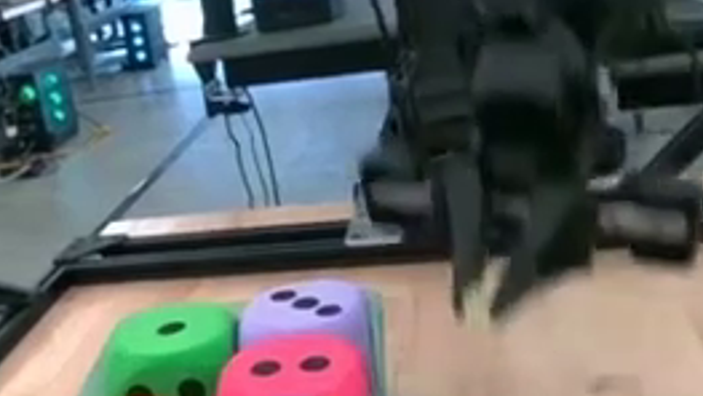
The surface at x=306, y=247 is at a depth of 0.82 meters.
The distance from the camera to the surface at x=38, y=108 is 4.87 meters.
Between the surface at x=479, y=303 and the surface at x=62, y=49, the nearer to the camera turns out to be the surface at x=479, y=303.
